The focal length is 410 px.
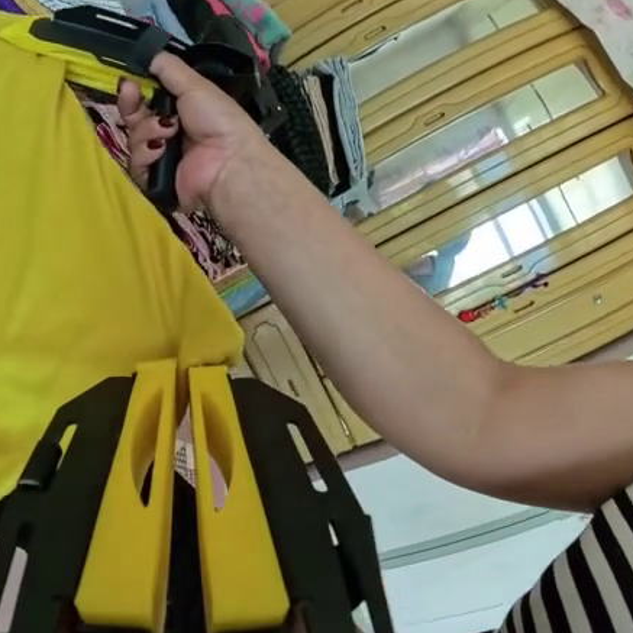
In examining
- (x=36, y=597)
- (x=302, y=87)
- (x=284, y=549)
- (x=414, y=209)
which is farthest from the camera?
(x=414, y=209)

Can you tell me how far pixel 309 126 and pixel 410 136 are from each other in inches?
21.95

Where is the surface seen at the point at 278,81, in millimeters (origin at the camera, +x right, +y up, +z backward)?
(-80, 797, -1300)

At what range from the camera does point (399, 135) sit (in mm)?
1682

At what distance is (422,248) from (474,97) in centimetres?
68.0

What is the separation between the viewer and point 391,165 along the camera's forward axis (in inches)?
68.34

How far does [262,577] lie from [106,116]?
0.994 m

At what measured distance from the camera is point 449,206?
1.747 metres

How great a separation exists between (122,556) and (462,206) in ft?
6.184

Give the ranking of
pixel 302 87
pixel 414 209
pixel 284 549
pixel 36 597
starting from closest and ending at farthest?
pixel 36 597, pixel 284 549, pixel 302 87, pixel 414 209

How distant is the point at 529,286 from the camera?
1.745 metres

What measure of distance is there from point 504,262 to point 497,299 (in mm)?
159

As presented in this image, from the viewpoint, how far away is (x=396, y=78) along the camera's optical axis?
1.598 meters

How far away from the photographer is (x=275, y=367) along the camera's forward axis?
72.23 inches

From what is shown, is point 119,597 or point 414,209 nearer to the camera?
point 119,597

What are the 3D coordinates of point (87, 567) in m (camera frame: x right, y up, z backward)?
(-0.037, -0.043, -0.054)

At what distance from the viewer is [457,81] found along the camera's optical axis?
1568mm

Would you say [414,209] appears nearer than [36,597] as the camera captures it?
No

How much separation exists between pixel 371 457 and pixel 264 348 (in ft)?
2.341

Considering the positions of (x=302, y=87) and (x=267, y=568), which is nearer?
(x=267, y=568)

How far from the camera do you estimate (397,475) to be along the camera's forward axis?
6.358 ft

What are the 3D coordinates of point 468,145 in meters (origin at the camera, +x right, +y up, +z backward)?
(0.668, 0.713, -1.663)

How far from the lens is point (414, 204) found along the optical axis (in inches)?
69.12
